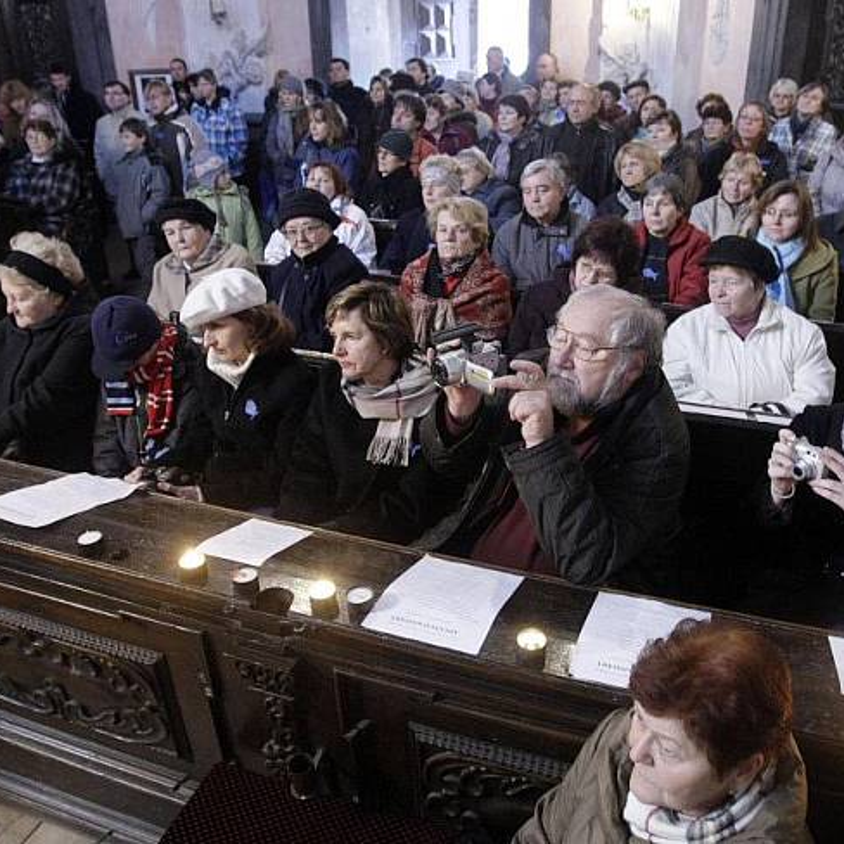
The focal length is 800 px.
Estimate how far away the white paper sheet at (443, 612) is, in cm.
171.7
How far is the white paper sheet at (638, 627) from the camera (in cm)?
163.1
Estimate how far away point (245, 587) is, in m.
1.693
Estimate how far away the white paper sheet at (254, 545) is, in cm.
195.8
